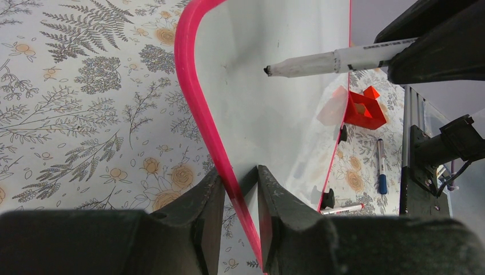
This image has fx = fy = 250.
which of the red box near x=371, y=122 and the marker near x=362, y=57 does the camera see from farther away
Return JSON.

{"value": "red box"}

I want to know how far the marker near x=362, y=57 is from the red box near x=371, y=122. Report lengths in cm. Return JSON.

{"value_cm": 49.2}

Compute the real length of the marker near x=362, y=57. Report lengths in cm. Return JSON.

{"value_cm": 5.5}

